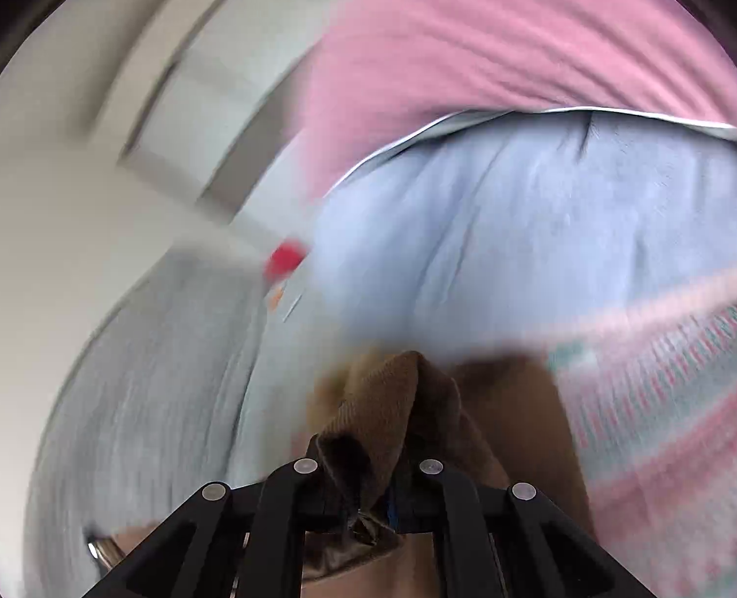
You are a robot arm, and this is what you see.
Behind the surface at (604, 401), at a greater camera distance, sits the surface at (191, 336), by 84.8 cm.
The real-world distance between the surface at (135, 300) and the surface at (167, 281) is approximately 19.8 cm.
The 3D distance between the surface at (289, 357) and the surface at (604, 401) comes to 75.2 cm.
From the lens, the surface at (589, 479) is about 17.0 cm away.
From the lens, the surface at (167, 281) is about 117.2 cm away.
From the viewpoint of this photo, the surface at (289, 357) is 80.7 cm away.
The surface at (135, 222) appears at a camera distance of 135.9 cm.
